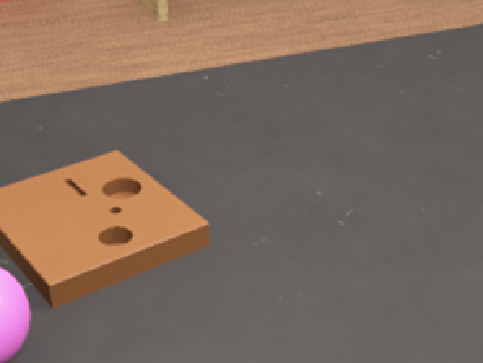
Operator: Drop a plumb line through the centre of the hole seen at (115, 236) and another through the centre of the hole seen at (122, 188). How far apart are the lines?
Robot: 5.4 centimeters
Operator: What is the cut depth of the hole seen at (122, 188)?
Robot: 1.1 centimeters
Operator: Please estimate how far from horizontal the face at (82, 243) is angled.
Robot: 0 degrees
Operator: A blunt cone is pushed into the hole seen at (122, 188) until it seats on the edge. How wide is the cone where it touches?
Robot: 2.5 centimeters
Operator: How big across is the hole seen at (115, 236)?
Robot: 2.0 centimeters
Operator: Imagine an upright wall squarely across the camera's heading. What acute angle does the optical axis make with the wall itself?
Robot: 59 degrees
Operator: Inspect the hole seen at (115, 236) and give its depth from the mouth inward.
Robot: 1.2 centimeters
